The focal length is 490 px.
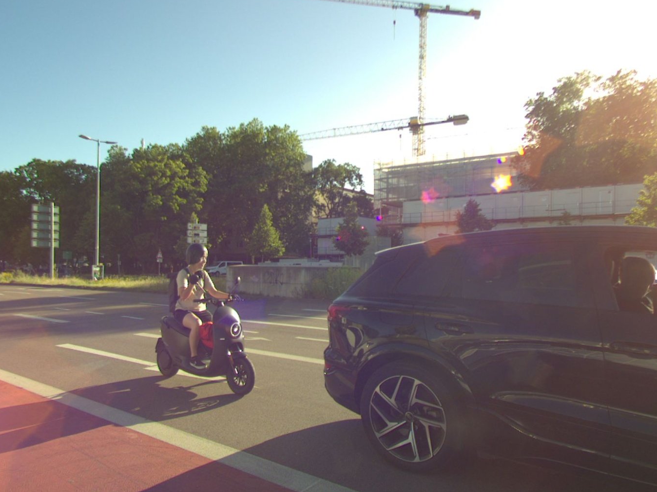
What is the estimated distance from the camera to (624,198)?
144 ft

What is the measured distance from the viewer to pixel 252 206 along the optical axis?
74.9 metres

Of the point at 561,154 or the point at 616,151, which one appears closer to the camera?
the point at 561,154

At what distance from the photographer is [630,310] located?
2874mm

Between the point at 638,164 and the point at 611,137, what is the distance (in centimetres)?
367

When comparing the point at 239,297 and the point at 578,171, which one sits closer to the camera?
the point at 239,297

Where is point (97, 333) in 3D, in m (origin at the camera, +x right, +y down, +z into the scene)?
(-4.85, 1.77, 9.76)

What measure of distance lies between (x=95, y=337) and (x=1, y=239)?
79.5 m

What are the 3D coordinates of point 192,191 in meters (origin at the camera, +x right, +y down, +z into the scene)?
(-18.10, -7.02, 63.02)

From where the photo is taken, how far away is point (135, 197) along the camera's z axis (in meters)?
61.5

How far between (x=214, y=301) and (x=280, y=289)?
1165cm

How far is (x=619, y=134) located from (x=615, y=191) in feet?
29.8

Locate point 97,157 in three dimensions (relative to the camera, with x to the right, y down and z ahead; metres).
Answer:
(-13.78, -5.13, 27.88)

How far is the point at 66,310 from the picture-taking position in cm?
1442

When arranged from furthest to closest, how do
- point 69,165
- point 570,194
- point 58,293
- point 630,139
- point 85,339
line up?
point 69,165 → point 630,139 → point 570,194 → point 58,293 → point 85,339

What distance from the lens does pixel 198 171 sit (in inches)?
2643

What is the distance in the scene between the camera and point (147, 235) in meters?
59.7

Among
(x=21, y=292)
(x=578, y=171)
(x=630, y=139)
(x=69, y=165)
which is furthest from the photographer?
(x=69, y=165)

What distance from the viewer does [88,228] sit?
56831 millimetres

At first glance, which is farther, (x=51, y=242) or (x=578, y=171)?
(x=578, y=171)

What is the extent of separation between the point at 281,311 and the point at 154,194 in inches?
2083

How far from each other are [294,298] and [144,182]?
52.5 meters

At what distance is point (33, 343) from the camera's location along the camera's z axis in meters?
8.51
